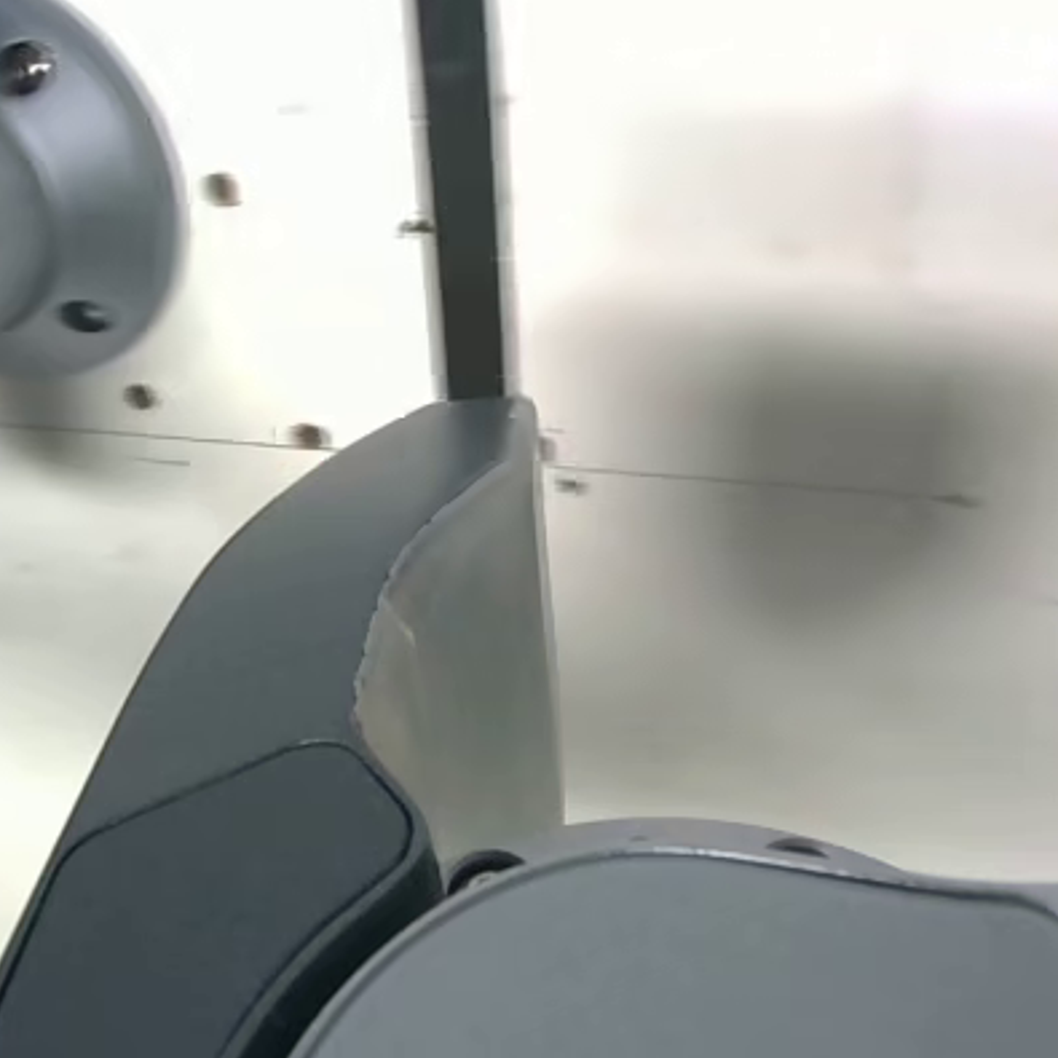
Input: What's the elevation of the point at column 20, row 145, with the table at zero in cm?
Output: 2
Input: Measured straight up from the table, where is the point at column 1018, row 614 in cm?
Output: 0
